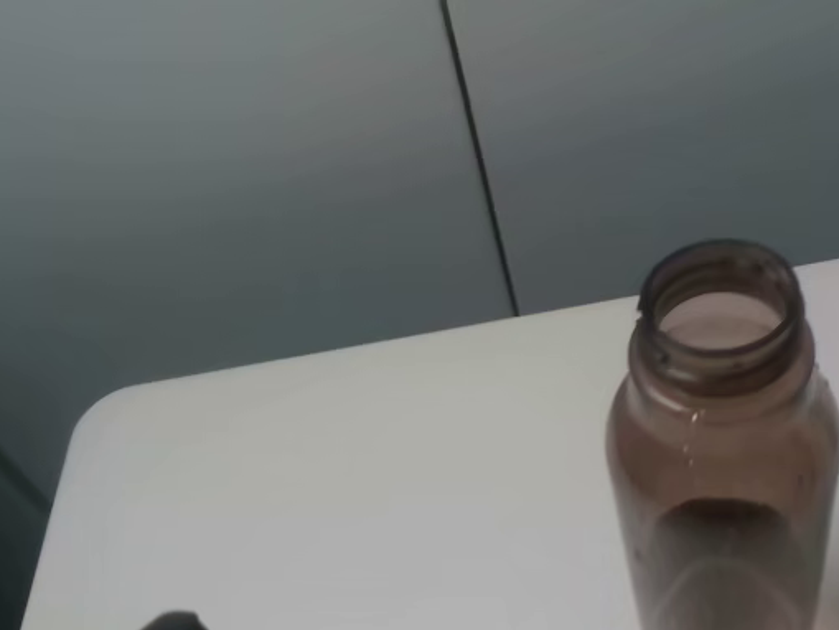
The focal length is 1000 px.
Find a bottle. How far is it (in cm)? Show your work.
Position in the image: (726, 528)
Endpoints: (608, 470), (833, 504)
Size in the image = sqrt((833 - 608)^2 + (504 - 470)^2) = 228 px
Actual size: about 6.3 cm
Depth = focal length * actual size / size in the image = 1000 * 6.3 / 228 = 27.6 cm
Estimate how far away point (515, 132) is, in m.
0.608
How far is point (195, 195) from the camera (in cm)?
62.4
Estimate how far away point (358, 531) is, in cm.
47.3
